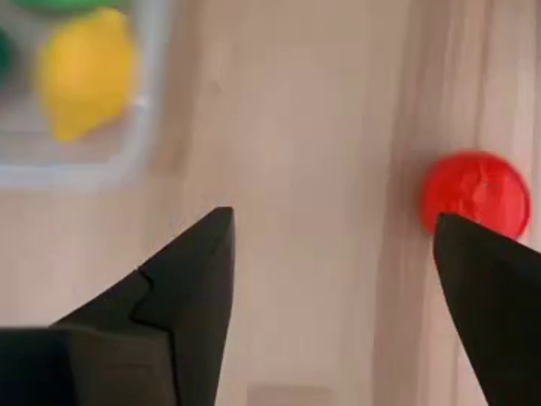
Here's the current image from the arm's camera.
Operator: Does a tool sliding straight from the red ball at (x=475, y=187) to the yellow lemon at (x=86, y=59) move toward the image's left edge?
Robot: Yes.
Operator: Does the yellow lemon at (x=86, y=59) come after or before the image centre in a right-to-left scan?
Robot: After.
